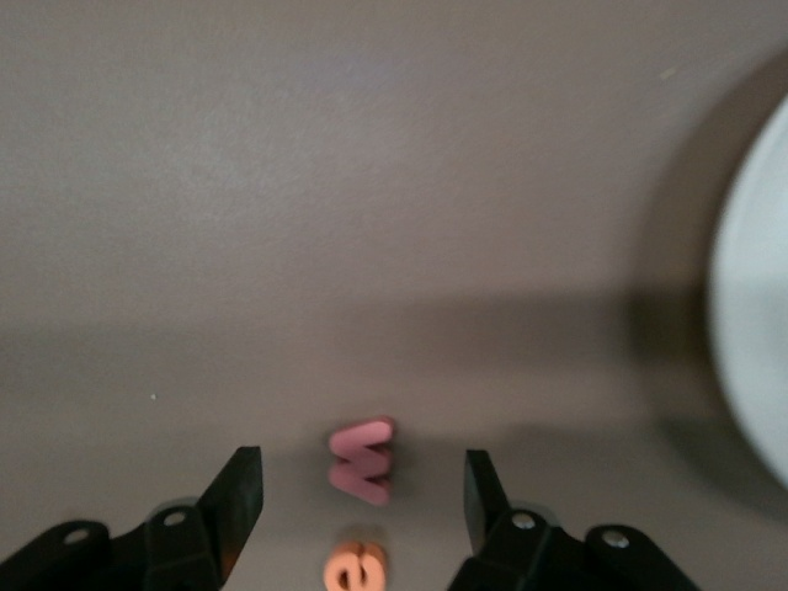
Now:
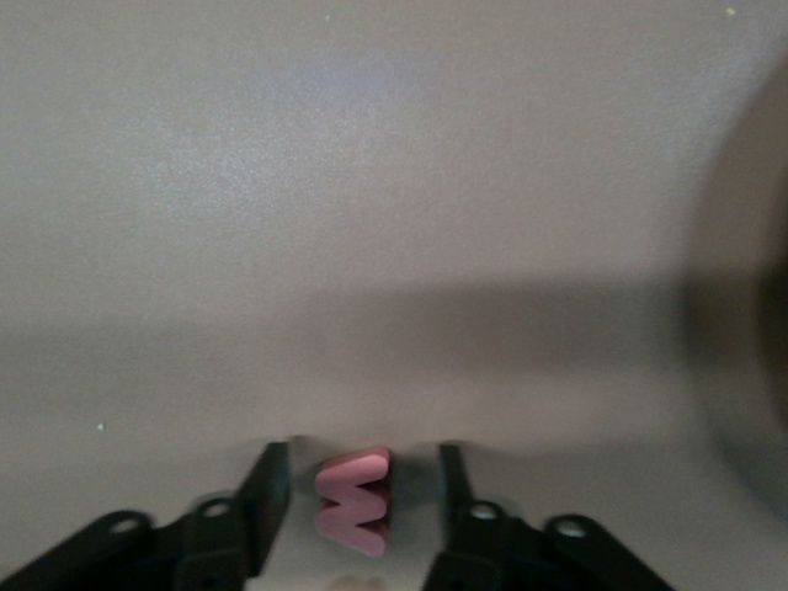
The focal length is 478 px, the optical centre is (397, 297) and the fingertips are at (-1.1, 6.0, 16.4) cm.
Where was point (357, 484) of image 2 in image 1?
[365, 445]
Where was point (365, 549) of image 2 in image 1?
[370, 499]
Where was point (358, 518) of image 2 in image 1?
[365, 474]
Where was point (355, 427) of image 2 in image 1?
[364, 400]
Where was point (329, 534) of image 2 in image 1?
[340, 486]
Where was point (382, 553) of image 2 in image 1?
[385, 503]
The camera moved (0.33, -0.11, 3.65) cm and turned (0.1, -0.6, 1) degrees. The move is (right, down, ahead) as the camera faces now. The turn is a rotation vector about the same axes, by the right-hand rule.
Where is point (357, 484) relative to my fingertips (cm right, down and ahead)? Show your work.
Same point in image 1: (365, 445)
Lens distortion: small
Without the rotation = (365, 445) rotated by (-0.1, 0.6, -1) degrees = (373, 446)
Shift in y = 446 − 484 = -38 px
Pixels from centre = 446 − 297 = 149 px
Depth = (focal length × move down − pixels from centre × move ahead) ÷ shift = (478 × (-0.11) − 149 × 3.65) ÷ (-38) = (-52.58 − 543.85) ÷ (-38) = -596.43 ÷ (-38) = 15.7 cm
Right of the camera = (x − centre x) × depth ÷ focal length = (357 − 397) × 15.7 ÷ 478 = -1.3 cm
Down from the camera = (y − centre y) × depth ÷ focal length = (484 − 297) × 15.7 ÷ 478 = 6.1 cm
Offset = (right, down, depth) − fingertips = (-1.3, 6.1, 15.7) − (-1.1, 6.0, 16.4) = (-0.2, 0.1, -0.7) cm
Would the fingertips close on that exact spot? yes
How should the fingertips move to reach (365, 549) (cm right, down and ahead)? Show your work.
Same point in image 1: (370, 499)
Lens distortion: small
Without the rotation = (370, 499) rotated by (-0.1, 0.6, -1) degrees = (379, 500)
Shift in y = 500 − 549 = -49 px
Pixels from centre = 500 − 297 = 203 px
Depth = (focal length × move down − pixels from centre × move ahead) ÷ shift = (478 × (-0.11) − 203 × 3.65) ÷ (-49) = (-52.58 − 740.95) ÷ (-49) = -793.53 ÷ (-49) = 16.2 cm
Right of the camera = (x − centre x) × depth ÷ focal length = (365 − 397) × 16.2 ÷ 478 = -1.1 cm
Down from the camera = (y − centre y) × depth ÷ focal length = (549 − 297) × 16.2 ÷ 478 = 8.5 cm
Offset = (right, down, depth) − fingertips = (-1.1, 8.5, 16.2) − (-1.1, 6.0, 16.4) = (0.0, 2.5, -0.2) cm
Would the fingertips close on that exact spot? no
